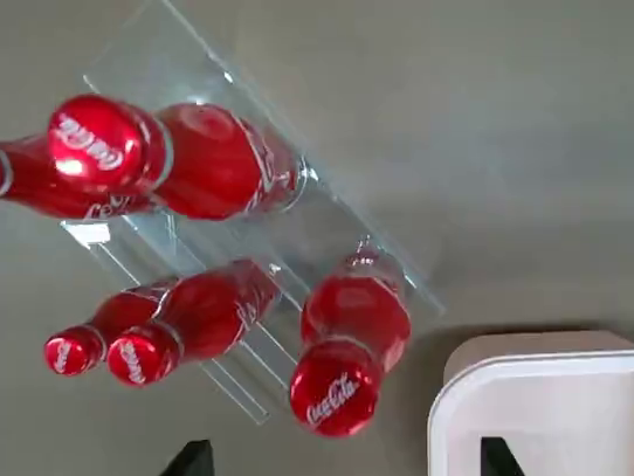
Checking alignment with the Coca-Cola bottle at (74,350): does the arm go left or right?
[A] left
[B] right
[A] left
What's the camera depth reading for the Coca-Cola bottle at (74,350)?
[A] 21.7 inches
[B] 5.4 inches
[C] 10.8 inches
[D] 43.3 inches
[C] 10.8 inches
